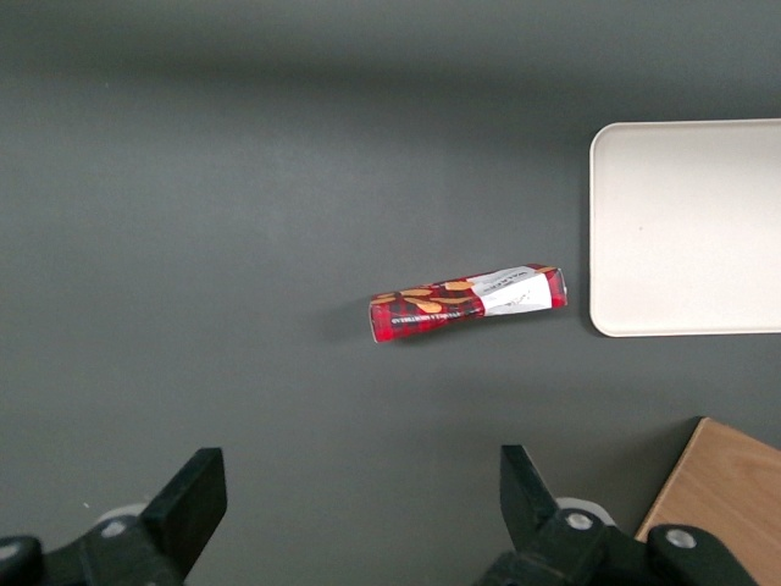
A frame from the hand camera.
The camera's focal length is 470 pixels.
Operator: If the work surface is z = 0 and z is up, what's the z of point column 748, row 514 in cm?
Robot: 12.6 centimetres
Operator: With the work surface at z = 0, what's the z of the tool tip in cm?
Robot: 44.9 centimetres
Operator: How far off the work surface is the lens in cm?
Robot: 60.7 centimetres
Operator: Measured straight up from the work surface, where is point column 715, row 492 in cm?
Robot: 7.8 centimetres
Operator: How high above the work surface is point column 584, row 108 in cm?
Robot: 0.0 centimetres
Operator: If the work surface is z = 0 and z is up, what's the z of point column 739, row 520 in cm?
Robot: 12.0 centimetres
